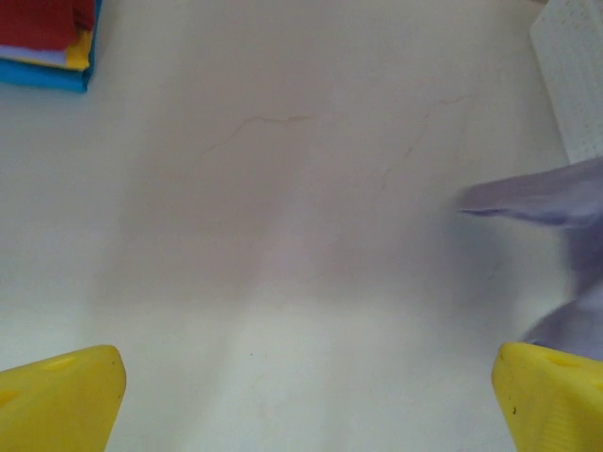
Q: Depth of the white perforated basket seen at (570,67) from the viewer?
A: 48.7 cm, roughly.
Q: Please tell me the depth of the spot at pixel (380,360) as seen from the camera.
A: Somewhere near 34.2 cm.
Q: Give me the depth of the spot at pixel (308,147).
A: I'd say 38.0 cm.
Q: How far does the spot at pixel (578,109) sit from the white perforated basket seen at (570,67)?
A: Estimated: 6.0 cm.
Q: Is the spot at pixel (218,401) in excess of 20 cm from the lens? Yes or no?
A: yes
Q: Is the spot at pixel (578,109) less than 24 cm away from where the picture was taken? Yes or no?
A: no
